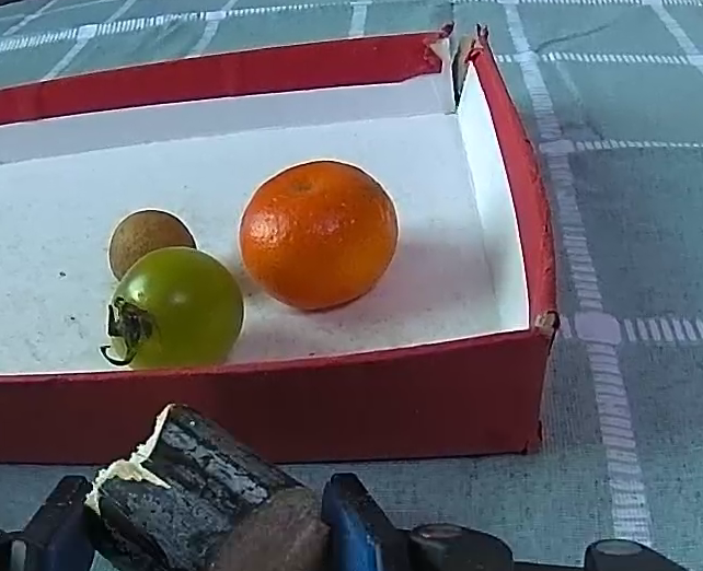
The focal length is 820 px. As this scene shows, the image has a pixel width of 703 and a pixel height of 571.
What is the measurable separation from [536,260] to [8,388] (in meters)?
0.127

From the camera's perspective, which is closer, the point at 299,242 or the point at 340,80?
the point at 299,242

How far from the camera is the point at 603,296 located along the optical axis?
22.7cm

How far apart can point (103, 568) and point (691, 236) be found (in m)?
0.198

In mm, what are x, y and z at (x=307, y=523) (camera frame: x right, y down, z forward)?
(-6, 37, 124)

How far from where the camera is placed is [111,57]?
46.1cm

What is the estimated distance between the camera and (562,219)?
0.261 m

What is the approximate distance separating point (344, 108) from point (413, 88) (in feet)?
0.096

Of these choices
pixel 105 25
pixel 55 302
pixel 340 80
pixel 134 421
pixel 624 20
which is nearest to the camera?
pixel 134 421

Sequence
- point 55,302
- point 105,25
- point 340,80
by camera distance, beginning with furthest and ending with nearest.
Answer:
point 105,25 → point 340,80 → point 55,302

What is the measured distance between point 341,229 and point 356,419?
6.3cm

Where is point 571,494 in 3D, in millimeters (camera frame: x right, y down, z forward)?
(49, 45, 170)

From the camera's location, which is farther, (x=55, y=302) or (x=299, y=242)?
(x=55, y=302)

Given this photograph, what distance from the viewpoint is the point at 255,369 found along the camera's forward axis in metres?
0.164

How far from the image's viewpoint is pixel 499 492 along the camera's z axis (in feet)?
0.567

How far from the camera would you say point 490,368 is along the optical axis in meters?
0.166

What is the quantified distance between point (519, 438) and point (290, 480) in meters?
0.070

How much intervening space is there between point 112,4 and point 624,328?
1.608ft

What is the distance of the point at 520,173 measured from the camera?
228mm

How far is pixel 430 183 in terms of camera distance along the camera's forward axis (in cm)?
28.5

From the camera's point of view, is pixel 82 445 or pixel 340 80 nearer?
pixel 82 445

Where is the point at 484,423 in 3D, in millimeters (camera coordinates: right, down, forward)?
(29, 30, 175)

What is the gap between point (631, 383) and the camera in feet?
0.648
